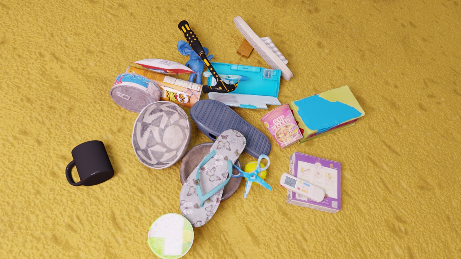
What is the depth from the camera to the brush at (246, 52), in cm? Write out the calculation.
Edges: (249, 43), (237, 63)
Physical size across the line of sight ≈ 7.9 cm
Apparent size = √((249 - 237)² + (63 - 43)²) = 23 px
Focal length ≈ 330 px
Depth = focal length × physical size / apparent size = 330 × 7.9 / 23 = 113.3 cm
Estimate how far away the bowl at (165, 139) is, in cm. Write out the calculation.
Edges: (162, 100), (162, 168)
Physical size across the line of sight ≈ 18.1 cm
Apparent size = 168 - 100 = 68 px
Depth = focal length × physical size / apparent size = 330 × 18.1 / 68 = 87.8 cm
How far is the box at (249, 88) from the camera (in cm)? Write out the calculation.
Edges: (203, 75), (279, 83)
Physical size across the line of sight ≈ 23.5 cm
Apparent size = √((279 - 203)² + (83 - 75)²) = 76 px
Depth = focal length × physical size / apparent size = 330 × 23.5 / 76 = 102.0 cm
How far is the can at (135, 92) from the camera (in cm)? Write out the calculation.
Edges: (115, 79), (159, 100)
Physical size across the line of sight ≈ 13.4 cm
Apparent size = √((159 - 115)² + (100 - 79)²) = 49 px
Depth = focal length × physical size / apparent size = 330 × 13.4 / 49 = 90.2 cm
